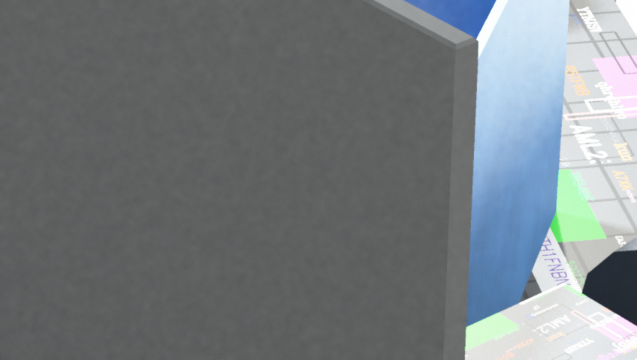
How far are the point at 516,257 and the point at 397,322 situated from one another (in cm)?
71.3

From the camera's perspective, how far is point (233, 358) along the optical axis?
2.646ft

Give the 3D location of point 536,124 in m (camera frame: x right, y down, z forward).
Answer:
(0.118, -0.030, 1.441)

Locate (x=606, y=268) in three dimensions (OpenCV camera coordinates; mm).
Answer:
(136, 42, 1258)

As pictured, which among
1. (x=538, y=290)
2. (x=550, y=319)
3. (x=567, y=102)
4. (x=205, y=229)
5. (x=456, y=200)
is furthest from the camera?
(x=567, y=102)

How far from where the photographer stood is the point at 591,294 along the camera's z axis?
1271 mm

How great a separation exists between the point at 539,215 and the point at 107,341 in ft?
2.17

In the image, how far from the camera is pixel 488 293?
4.493 ft

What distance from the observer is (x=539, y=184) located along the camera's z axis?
58.35 inches

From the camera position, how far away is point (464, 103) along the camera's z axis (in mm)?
685

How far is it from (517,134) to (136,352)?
1.846 feet

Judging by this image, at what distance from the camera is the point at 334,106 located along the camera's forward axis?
0.72m

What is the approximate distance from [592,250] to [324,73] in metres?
0.81

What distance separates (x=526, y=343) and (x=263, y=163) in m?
0.41

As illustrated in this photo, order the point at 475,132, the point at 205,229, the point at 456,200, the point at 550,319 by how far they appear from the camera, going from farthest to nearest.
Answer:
the point at 475,132, the point at 550,319, the point at 205,229, the point at 456,200

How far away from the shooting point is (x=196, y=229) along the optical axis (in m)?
0.80

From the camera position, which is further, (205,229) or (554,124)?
(554,124)

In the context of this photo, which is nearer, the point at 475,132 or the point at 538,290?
the point at 475,132

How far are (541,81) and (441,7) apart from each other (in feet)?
0.32

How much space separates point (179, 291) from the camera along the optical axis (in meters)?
0.82

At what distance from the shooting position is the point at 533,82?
141.1 centimetres

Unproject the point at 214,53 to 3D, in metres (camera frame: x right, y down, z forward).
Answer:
(-0.030, -0.036, 0.762)

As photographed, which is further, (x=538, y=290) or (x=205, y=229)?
(x=538, y=290)
